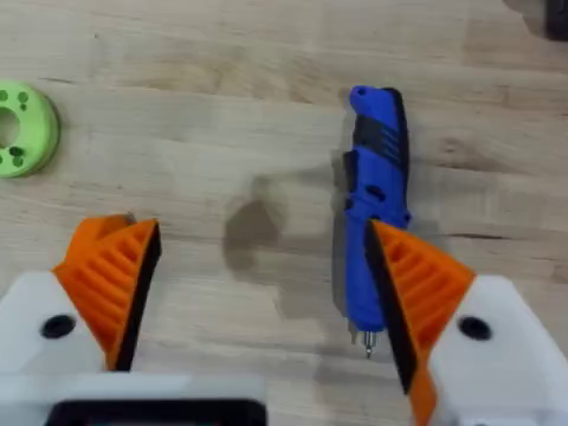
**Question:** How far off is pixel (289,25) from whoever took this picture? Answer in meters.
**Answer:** 0.393 m

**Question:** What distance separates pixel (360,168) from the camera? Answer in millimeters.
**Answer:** 363 mm

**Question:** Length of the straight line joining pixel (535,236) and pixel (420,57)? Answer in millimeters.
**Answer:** 190 mm

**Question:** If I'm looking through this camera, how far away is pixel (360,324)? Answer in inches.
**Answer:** 14.2 in

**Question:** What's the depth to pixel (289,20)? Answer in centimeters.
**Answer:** 39.3 cm

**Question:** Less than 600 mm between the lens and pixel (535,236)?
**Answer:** yes

